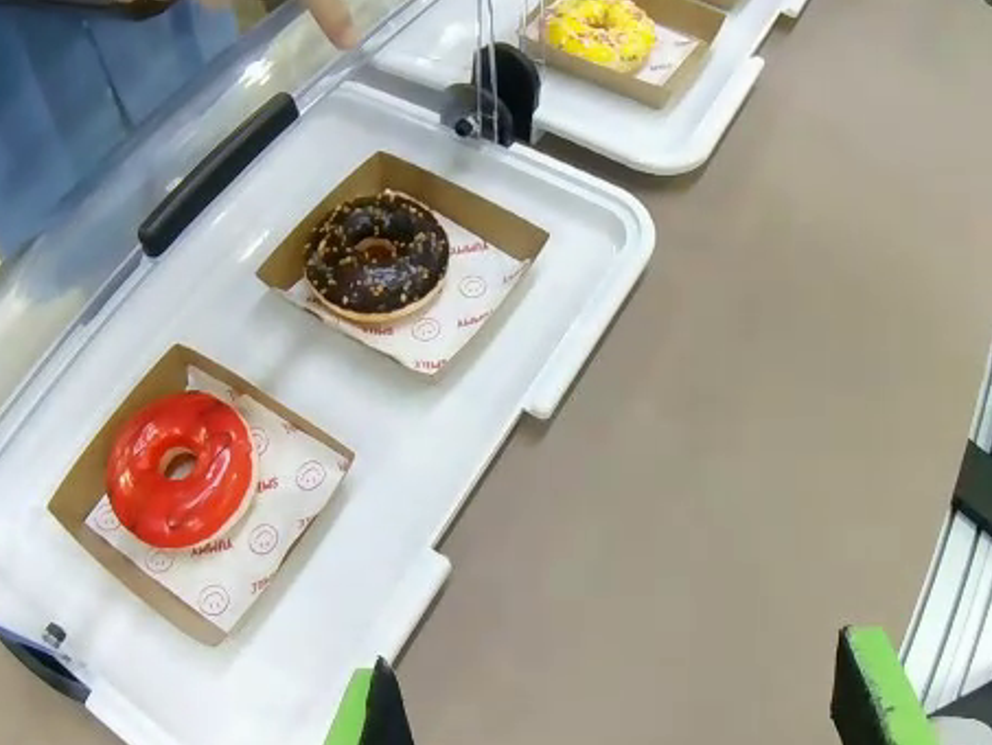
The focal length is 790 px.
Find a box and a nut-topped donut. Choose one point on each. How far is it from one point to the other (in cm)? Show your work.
Box: pixel (677, 14), depth ≈ 69.8 cm
Nut-topped donut: pixel (382, 250), depth ≈ 51.0 cm
Offset in the image plane ≈ 38.0 cm
Depth offset = 69.8 - 51.0 = 18.8 cm
Total distance = √(offset in the image plane² + depth offset²) = √(38.0² + 18.8²) = 42.4 cm
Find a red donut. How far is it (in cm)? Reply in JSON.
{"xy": [178, 507], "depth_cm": 39.7}
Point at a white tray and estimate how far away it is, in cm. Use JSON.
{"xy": [231, 715], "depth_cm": 36.8}
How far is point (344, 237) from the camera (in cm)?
50.3
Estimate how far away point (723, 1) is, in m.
0.716
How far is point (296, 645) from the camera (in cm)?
39.2
